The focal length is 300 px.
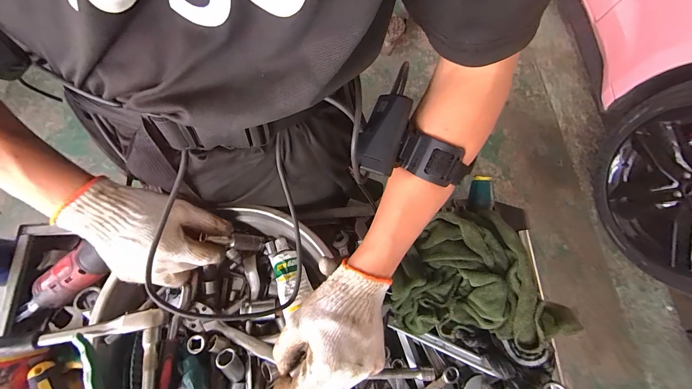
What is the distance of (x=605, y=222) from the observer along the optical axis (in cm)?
117.3

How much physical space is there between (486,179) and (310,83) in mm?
289

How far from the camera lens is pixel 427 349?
0.395 metres

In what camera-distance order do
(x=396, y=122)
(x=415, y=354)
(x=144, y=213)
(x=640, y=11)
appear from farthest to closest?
(x=640, y=11) → (x=415, y=354) → (x=144, y=213) → (x=396, y=122)

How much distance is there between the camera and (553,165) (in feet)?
4.030

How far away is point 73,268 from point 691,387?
1.799 meters

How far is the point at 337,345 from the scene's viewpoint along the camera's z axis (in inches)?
9.86

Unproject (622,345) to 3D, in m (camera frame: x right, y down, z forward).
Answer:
(1.025, 0.560, 1.093)

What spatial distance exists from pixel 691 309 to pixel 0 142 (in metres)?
1.808

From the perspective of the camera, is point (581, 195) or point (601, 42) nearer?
point (601, 42)

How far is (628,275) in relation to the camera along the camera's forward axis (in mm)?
1190

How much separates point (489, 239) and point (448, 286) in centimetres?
7.8

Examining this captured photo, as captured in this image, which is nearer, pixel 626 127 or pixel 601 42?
pixel 626 127

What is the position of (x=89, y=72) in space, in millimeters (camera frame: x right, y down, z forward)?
(-169, -80, 195)

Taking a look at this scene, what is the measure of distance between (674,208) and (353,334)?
1.297 meters

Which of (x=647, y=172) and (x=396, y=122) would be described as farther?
(x=647, y=172)

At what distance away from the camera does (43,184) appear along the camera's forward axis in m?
0.245

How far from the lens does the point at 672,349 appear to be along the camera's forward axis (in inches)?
43.50

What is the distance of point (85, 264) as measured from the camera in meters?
0.356

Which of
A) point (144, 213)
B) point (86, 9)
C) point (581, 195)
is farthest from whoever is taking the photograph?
point (581, 195)

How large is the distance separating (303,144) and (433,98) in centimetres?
12.3

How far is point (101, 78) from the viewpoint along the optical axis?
199 millimetres

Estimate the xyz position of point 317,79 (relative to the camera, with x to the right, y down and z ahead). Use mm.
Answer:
(-18, -74, 190)
